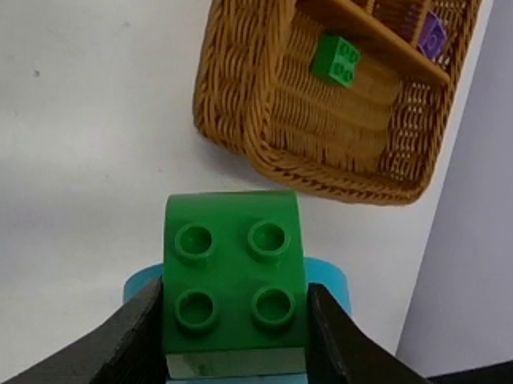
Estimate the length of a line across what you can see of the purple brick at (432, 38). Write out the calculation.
Actual span: about 3.5 cm
Edge pixels: (427, 55), (439, 18)
Span in the image = sqrt((439 - 427)^2 + (55 - 18)^2) = 39 px
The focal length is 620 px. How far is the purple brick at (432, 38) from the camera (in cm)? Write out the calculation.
Depth = focal length * actual span / span in the image = 620 * 3.5 / 39 = 55.6 cm
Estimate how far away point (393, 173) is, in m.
0.613
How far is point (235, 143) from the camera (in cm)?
40.1
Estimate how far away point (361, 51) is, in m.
0.549
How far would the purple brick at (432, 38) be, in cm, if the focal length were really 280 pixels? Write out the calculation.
Depth = focal length * actual span / span in the image = 280 * 3.5 / 39 = 25.1 cm
